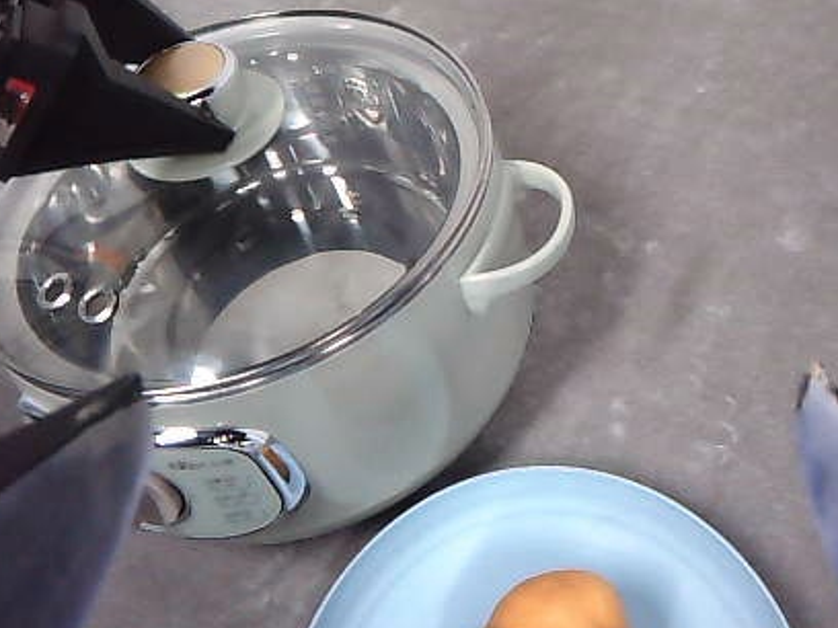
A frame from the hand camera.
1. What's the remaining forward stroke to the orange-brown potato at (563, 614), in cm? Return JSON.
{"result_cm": 14.6}
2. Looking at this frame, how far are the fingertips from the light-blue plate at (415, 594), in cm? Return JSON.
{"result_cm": 30.2}
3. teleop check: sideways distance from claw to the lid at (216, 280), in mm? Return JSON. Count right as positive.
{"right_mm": -147}
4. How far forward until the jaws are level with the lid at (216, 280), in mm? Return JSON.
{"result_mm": 364}
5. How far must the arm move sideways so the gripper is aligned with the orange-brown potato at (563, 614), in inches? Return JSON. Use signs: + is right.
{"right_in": 1.3}
